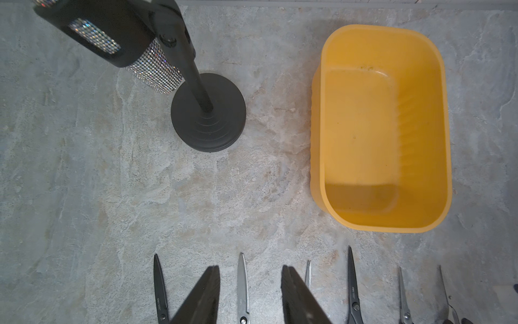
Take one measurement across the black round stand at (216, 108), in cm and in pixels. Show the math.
True size ≈ 10.5 cm
Opposite edges: (175, 129), (242, 96)
Size in pixels = √((242 − 175)² + (129 − 96)²) = 75 px
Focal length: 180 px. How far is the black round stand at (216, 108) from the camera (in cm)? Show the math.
Depth = focal length × true size ÷ size in pixels = 180 × 10.5 ÷ 75 = 25.2 cm
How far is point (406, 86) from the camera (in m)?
0.278
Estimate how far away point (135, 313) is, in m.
0.241
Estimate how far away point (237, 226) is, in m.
0.259
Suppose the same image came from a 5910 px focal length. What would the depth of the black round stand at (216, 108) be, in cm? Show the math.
Depth = focal length × true size ÷ size in pixels = 5910 × 10.5 ÷ 75 = 827.4 cm
